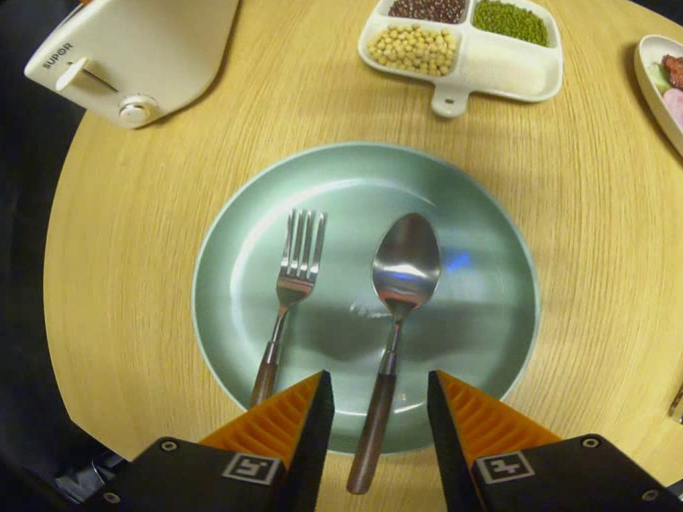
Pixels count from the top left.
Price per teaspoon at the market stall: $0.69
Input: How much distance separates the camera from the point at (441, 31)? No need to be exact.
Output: 0.20 m.
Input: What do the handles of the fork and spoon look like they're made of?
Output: The handles look like they are made of dark brown wood.
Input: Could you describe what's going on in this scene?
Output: A gripper with orange and black fingers is above a round pale green plate holding a fork and a spoon. The plate sits on a light wood-look table, with a cream toaster at the top left and a white divided tray of beans at the top. Part of another white dish with food is visible at the right edge.
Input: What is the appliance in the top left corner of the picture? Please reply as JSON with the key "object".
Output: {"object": "toaster"}
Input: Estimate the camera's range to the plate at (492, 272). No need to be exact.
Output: Around 0.18 m.
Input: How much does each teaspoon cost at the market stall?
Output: $0.69 each
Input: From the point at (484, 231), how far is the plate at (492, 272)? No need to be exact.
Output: 0.03 m
